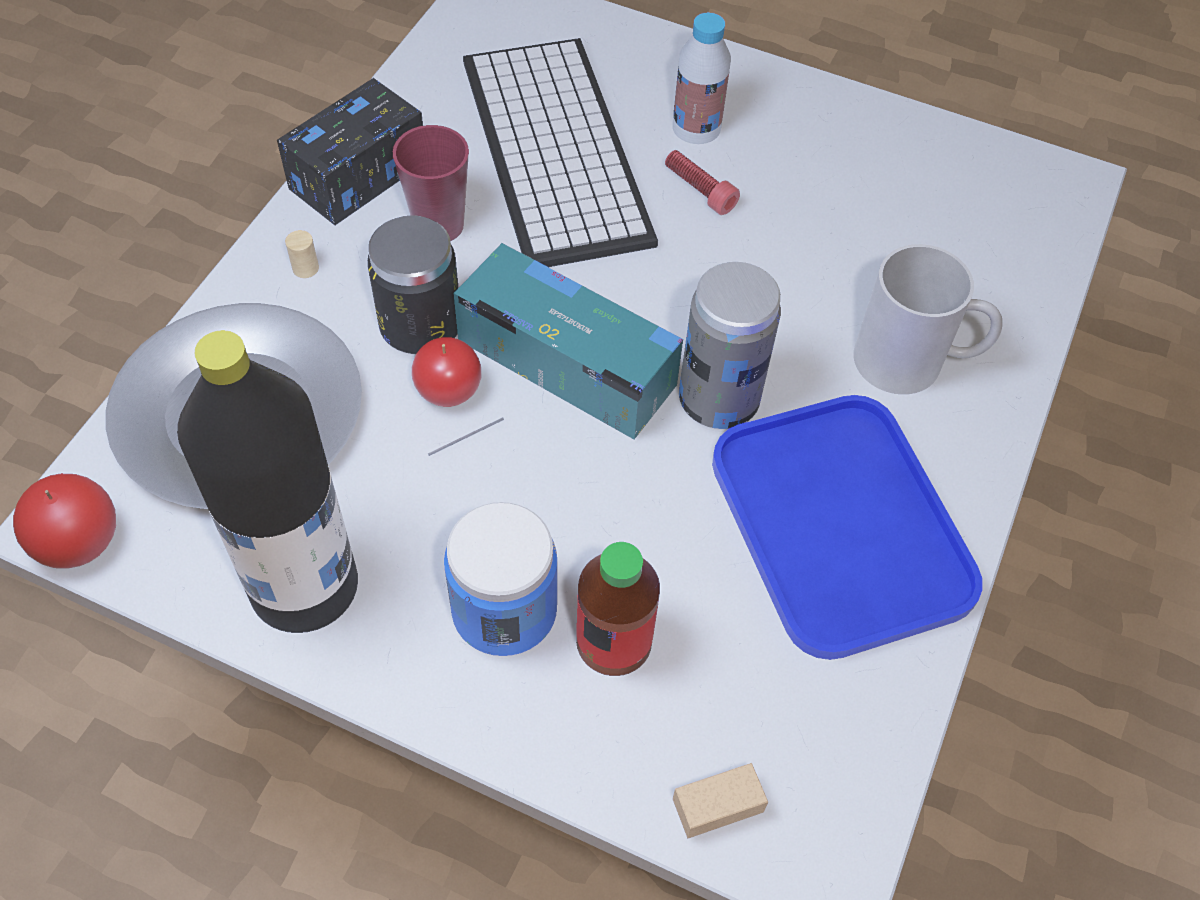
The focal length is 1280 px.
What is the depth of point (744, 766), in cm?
94.0
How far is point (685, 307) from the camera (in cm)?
120.7
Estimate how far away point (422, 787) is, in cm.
164.4
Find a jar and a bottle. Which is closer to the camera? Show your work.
Jar: pixel (729, 344), depth ≈ 102.6 cm
Bottle: pixel (702, 82), depth ≈ 125.8 cm
Compare the depths: 102.6 < 125.8
Answer: jar
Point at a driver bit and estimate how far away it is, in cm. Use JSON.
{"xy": [465, 436], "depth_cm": 111.8}
